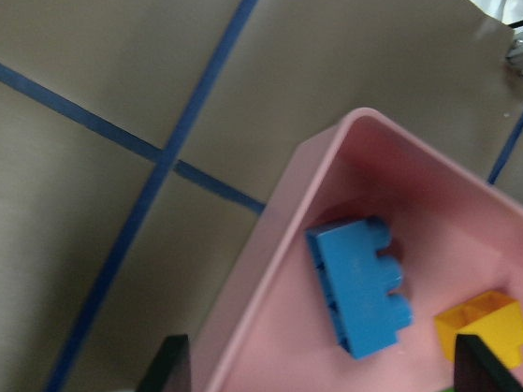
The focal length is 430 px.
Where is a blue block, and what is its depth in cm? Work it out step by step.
Location: (357, 279)
Edges: (344, 221), (382, 347)
Size in the image = sqrt((382 - 344)**2 + (347 - 221)**2) = 132 px
Real size ~ 9.7 cm
Distance from the camera = focal length * real size / size in the image = 430 * 9.7 / 132 = 31.6 cm
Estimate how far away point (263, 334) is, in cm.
32.5
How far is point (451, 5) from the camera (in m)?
0.358
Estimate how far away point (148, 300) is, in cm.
30.5
